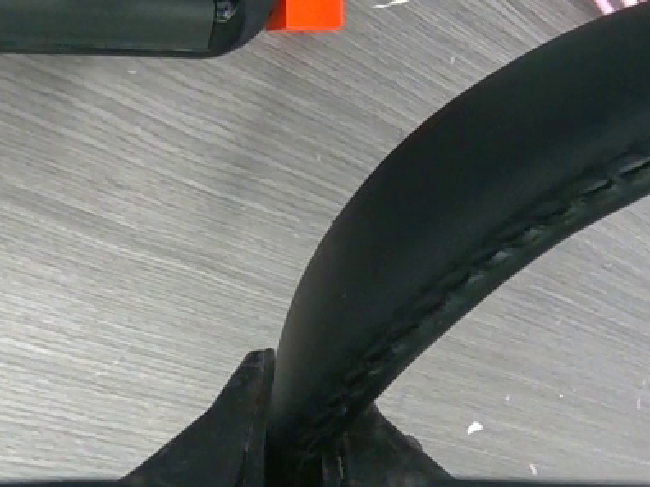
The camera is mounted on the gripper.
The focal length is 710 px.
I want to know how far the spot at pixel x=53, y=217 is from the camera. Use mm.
Around 283mm

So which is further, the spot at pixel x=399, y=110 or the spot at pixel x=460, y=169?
The spot at pixel x=399, y=110

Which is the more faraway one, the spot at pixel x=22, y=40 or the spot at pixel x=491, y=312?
The spot at pixel x=491, y=312

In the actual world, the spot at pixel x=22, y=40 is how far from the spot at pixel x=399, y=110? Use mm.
Around 173mm

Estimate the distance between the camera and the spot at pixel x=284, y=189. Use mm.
Around 328mm

